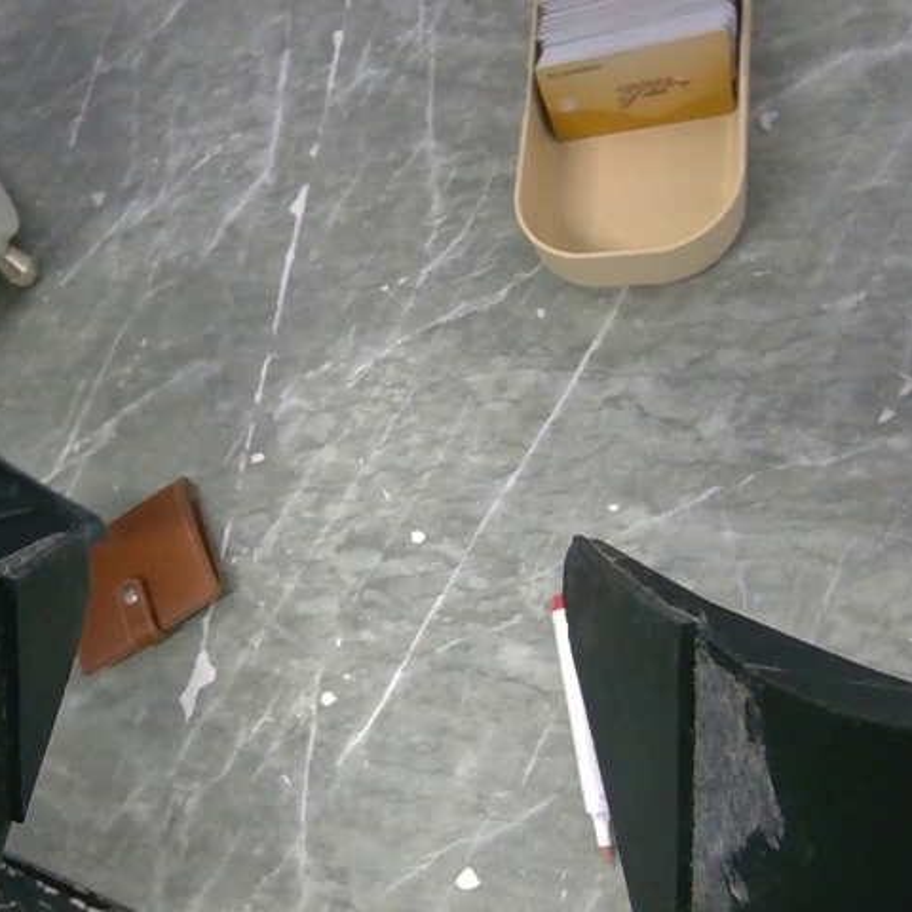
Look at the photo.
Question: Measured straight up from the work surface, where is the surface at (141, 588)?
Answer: about 20 mm

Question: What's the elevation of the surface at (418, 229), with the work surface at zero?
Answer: about 0 mm

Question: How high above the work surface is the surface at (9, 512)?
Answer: about 126 mm

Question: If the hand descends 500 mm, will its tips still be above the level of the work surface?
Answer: no

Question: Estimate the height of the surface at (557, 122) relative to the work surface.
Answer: about 21 mm

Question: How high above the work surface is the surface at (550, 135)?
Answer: about 17 mm

